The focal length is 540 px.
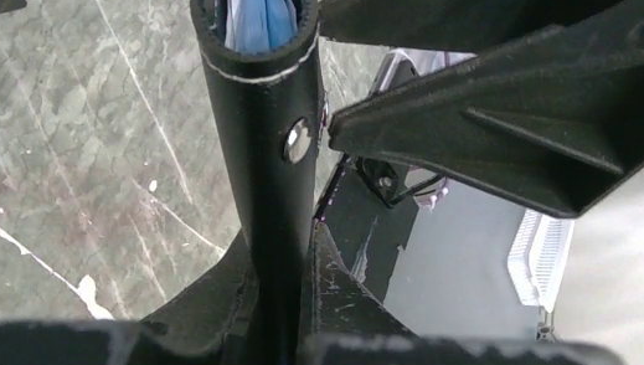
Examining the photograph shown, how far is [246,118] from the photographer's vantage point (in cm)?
6.9

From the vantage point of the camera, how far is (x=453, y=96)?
134 mm

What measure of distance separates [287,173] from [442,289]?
0.595 meters

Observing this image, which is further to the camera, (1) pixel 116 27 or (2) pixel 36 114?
(1) pixel 116 27

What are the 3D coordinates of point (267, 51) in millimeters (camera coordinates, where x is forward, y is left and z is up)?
(64, 7, 16)

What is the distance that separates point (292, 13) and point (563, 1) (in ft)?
0.451

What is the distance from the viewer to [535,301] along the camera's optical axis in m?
0.823

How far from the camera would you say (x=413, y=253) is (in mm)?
603

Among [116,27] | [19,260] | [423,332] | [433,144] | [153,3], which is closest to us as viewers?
[433,144]

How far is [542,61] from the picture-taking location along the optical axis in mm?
126

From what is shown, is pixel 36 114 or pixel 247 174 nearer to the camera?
pixel 247 174

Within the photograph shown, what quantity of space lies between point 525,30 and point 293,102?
0.148 meters

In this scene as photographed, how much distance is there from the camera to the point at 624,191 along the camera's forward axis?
1.199 meters

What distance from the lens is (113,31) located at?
1.168 ft

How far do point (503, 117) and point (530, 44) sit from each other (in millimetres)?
21

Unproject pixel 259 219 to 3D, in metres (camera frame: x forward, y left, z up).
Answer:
(0.084, 0.010, -0.006)

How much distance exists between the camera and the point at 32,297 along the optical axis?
0.288 metres

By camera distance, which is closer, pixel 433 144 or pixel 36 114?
pixel 433 144

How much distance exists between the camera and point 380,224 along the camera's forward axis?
0.559m

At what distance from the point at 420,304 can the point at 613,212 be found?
0.879 meters

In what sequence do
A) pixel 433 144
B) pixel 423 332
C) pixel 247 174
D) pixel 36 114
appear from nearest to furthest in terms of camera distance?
pixel 247 174 < pixel 433 144 < pixel 36 114 < pixel 423 332

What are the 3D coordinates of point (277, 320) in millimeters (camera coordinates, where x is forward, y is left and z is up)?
(82, 7, -21)
